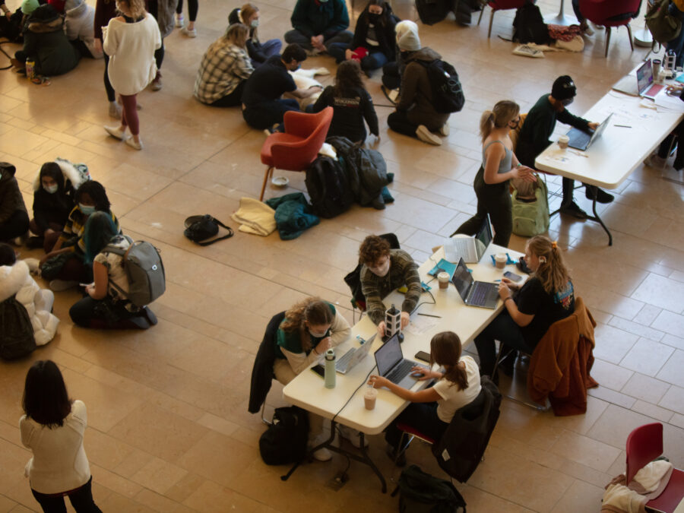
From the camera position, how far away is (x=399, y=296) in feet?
17.9

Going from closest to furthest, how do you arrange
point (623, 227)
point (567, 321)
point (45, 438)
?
point (45, 438) < point (567, 321) < point (623, 227)

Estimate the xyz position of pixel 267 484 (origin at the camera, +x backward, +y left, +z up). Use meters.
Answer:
(-5.05, 0.46, -1.41)

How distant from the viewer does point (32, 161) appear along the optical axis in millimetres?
8242

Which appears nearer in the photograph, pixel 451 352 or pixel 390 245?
pixel 451 352

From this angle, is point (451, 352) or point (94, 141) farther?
point (94, 141)

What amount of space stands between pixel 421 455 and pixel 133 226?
3523mm

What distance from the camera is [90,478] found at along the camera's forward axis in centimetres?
440

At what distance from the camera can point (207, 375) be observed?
19.3ft

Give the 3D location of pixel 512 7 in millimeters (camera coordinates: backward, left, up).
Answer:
(-10539, -2194, 3206)

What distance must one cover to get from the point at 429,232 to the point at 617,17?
4521 millimetres

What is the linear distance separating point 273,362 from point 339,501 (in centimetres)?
93

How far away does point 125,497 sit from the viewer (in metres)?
4.97

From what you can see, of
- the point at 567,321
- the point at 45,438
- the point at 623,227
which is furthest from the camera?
the point at 623,227

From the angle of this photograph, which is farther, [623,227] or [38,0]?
[38,0]

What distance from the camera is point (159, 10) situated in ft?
31.0

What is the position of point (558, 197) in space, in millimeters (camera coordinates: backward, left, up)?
(-7820, -2071, 566)

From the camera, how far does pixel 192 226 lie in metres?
7.14

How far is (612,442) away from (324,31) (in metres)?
6.68

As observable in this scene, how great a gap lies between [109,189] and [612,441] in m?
5.04

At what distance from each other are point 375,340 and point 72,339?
246 centimetres

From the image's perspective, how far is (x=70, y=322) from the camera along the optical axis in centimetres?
634

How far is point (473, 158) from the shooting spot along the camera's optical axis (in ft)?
27.3
